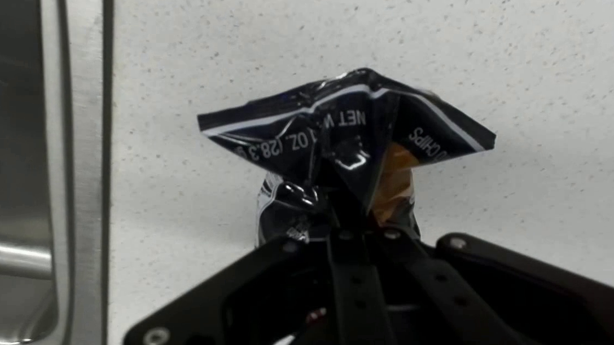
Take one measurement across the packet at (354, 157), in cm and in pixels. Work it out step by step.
True span ≈ 4.9 cm
Edge pixels: (332, 78), (370, 213)
Apparent span = sqrt((370 - 332)^2 + (213 - 78)^2) = 140 px
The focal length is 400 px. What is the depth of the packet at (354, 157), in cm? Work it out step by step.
Depth = focal length * true span / apparent span = 400 * 4.9 / 140 = 14.0 cm
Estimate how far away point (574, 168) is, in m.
0.338
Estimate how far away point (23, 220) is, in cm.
48.0
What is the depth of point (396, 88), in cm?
13.3
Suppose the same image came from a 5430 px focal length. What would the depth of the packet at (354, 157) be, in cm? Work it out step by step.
Depth = focal length * true span / apparent span = 5430 * 4.9 / 140 = 190.1 cm
